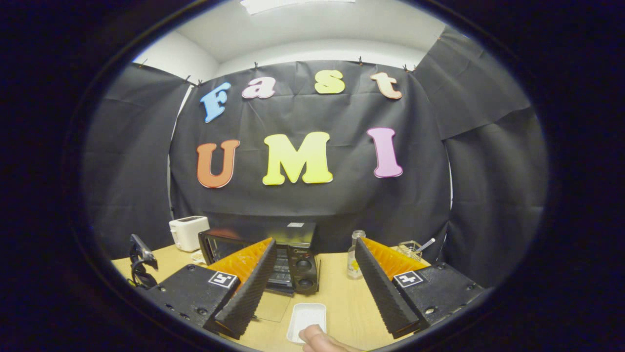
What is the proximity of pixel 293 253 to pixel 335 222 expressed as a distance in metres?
0.449

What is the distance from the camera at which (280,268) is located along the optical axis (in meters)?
0.459

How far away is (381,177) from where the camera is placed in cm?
75.1

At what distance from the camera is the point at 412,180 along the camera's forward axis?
2.406 ft

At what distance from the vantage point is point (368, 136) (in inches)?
31.16

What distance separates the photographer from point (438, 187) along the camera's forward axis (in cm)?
68.7

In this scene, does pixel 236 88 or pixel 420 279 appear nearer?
pixel 420 279

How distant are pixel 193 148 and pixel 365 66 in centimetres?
144.4

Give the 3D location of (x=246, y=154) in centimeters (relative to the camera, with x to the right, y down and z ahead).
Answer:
(-37.6, -15.7, 81.2)

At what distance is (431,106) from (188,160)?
1707 mm

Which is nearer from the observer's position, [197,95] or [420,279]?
[420,279]

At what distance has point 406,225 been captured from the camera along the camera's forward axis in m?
0.710

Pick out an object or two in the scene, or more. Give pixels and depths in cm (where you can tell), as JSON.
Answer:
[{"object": "oven", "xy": [293, 259], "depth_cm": 33.3}, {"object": "bottle", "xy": [352, 254]}, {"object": "toaster", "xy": [188, 232], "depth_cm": 53.3}, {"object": "white container", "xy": [305, 315]}]

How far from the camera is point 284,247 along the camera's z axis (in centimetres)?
34.0

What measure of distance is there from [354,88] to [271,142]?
0.669 m

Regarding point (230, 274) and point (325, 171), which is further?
point (325, 171)

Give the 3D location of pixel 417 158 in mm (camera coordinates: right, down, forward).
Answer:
(592, -134, 743)

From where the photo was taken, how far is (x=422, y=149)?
742 mm
